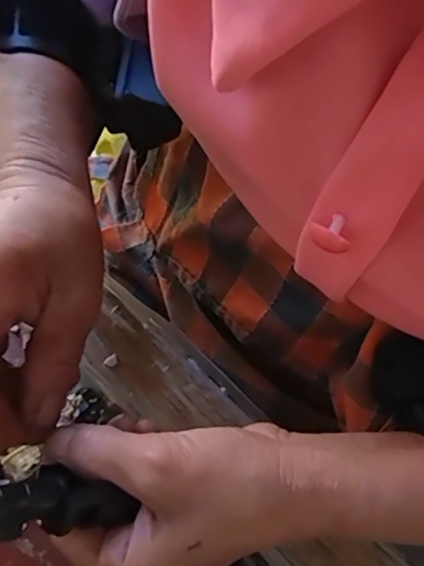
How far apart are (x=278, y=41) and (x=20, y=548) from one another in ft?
0.804

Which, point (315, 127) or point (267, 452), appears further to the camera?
point (267, 452)

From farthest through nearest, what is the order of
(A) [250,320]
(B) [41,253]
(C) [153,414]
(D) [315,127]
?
(A) [250,320]
(C) [153,414]
(B) [41,253]
(D) [315,127]

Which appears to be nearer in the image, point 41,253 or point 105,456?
point 105,456

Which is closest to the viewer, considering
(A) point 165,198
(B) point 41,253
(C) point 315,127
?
(C) point 315,127

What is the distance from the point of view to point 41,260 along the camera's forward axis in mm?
190

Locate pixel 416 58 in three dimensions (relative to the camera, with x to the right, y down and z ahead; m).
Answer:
(0.051, -0.054, 0.132)

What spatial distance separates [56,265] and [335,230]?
0.103 m

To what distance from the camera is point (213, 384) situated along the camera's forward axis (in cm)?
26.2

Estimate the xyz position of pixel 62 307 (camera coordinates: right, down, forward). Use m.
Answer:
(-0.055, 0.011, 0.197)

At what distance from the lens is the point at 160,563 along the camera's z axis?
162mm

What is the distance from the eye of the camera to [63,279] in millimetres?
198

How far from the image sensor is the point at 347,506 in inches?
6.53

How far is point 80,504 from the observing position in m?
0.166

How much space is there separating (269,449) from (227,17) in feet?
0.424

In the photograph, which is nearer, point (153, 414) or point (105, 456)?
point (105, 456)

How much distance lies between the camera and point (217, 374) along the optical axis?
26.9cm

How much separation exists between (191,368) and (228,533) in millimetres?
114

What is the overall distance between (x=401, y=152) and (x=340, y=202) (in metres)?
0.022

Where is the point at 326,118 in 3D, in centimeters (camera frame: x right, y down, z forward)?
(3.2, -4.3, 14.6)

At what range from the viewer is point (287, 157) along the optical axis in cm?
16.1

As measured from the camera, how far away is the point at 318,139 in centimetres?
15.0

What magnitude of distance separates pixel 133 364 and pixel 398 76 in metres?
0.183
